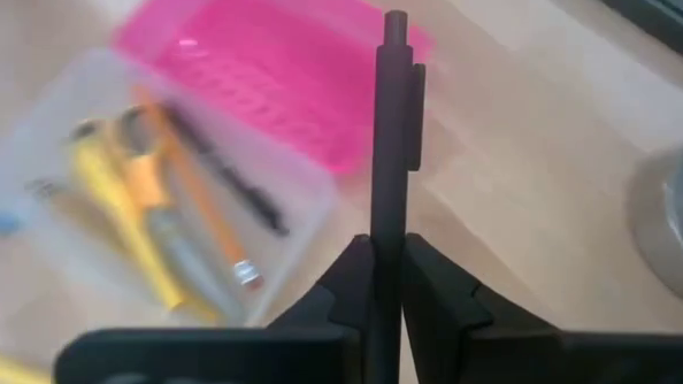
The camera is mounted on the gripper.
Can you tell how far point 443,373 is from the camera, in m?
0.067 m
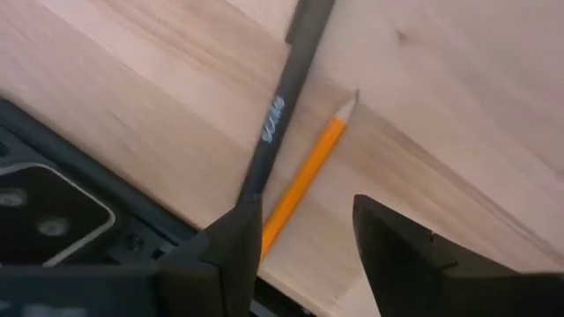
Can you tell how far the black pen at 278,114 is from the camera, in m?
0.115 m
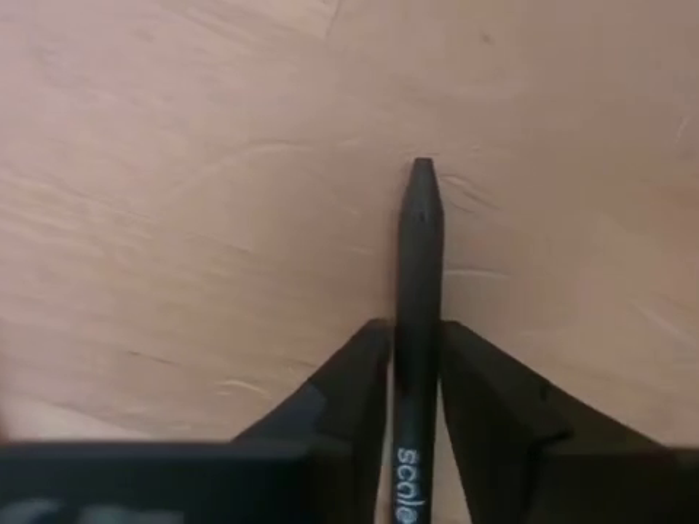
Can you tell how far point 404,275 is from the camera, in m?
0.094 m
